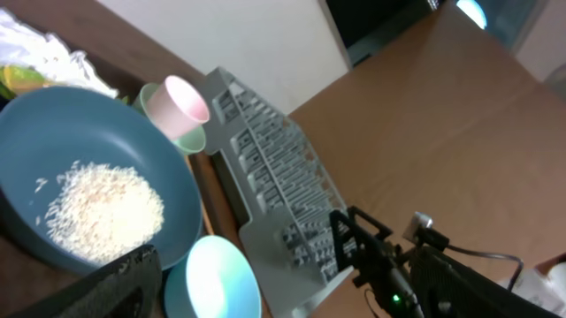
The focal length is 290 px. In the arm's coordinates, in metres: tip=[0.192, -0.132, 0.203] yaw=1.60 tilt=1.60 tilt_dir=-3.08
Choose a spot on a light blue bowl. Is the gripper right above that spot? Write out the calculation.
Light blue bowl: pixel (216, 283)
Spot straight below the gripper: below the image
Offset right in the image ≈ 0.128 m
Offset up in the image ≈ 0.197 m
Image right, in the arm's axes = (cos(yaw), sin(yaw)) = (cos(1.60), sin(1.60)) = (-0.029, 1.000)
Image up, in the arm's axes = (-sin(yaw), cos(yaw)) = (-1.000, -0.029)
Move = offset right · image right + offset up · image up = 0.128 · (-0.029, 1.000) + 0.197 · (-1.000, -0.029) = (-0.201, 0.122) m
Target = tip + move = (0.192, -0.132) + (-0.201, 0.122) = (-0.009, -0.010) m
Distance to move = √((-0.201)² + 0.122²) = 0.235 m
Lined up (within 0.02 m)? 0.235 ≥ 0.02, so no
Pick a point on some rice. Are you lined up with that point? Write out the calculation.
Rice: pixel (103, 212)
Spot straight below the gripper: below the image
Offset right in the image ≈ -0.031 m
Offset up in the image ≈ 0.167 m
Image right, in the arm's axes = (cos(yaw), sin(yaw)) = (cos(1.60), sin(1.60)) = (-0.029, 1.000)
Image up, in the arm's axes = (-sin(yaw), cos(yaw)) = (-1.000, -0.029)
Move = offset right · image right + offset up · image up = -0.031 · (-0.029, 1.000) + 0.167 · (-1.000, -0.029) = (-0.166, -0.036) m
Target = tip + move = (0.192, -0.132) + (-0.166, -0.036) = (0.026, -0.168) m
Distance to move = √((-0.166)² + (-0.036)²) = 0.170 m
Lined up (within 0.02 m)? 0.170 ≥ 0.02, so no
